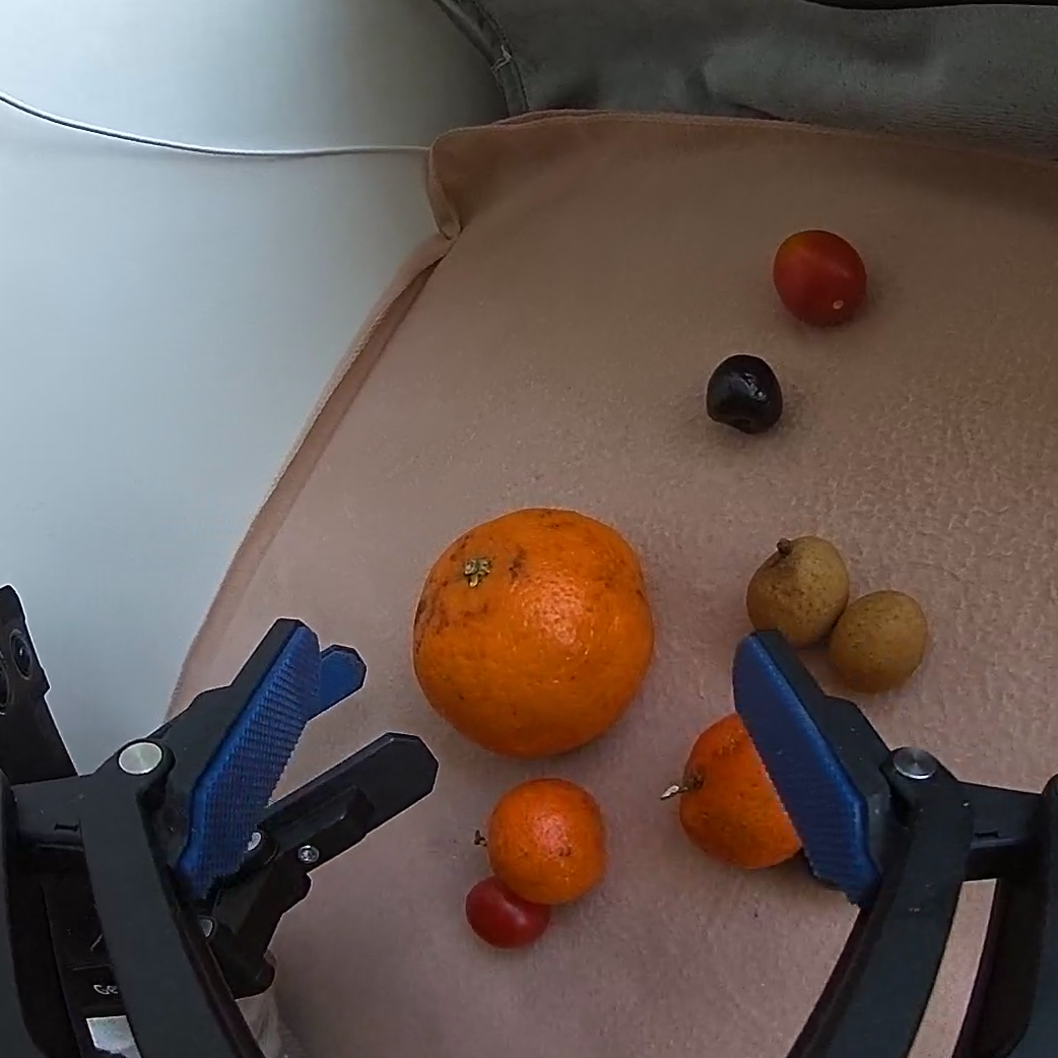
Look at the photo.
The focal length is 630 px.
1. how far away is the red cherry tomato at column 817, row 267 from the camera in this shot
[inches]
6.9 in
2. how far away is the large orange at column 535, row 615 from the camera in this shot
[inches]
6.1 in
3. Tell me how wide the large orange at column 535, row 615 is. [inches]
2.6 in
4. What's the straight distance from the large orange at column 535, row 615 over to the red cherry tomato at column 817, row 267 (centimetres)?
13.7 cm
